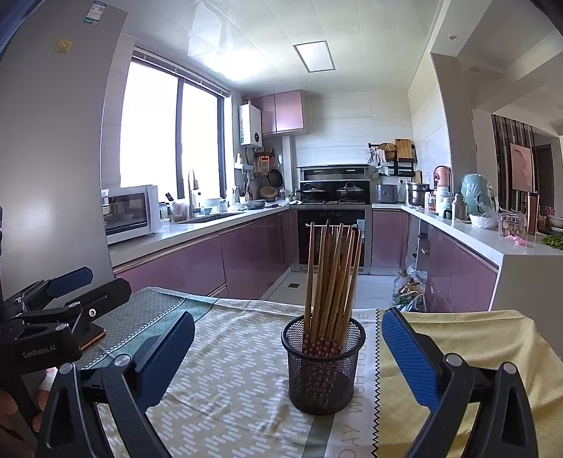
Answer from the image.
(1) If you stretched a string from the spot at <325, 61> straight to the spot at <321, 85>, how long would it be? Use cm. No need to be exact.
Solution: 62 centimetres.
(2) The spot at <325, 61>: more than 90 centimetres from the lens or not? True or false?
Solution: True.
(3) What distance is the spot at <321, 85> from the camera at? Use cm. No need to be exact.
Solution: 248 centimetres.
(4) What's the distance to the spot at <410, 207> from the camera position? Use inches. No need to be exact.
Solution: 74 inches.
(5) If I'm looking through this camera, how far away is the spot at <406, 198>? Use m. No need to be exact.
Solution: 2.36 metres.
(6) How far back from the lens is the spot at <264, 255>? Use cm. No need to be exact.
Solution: 202 centimetres.
